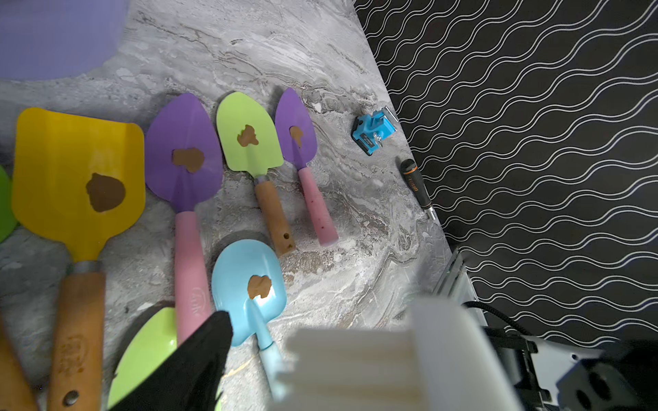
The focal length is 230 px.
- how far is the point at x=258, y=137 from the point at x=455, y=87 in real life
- 49.1 centimeters.
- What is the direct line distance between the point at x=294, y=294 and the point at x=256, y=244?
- 7.8 centimeters.
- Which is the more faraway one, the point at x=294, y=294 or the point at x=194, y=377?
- The point at x=294, y=294.
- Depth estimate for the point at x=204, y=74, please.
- 27.0 centimeters.
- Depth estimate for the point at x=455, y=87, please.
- 53.9 centimeters.
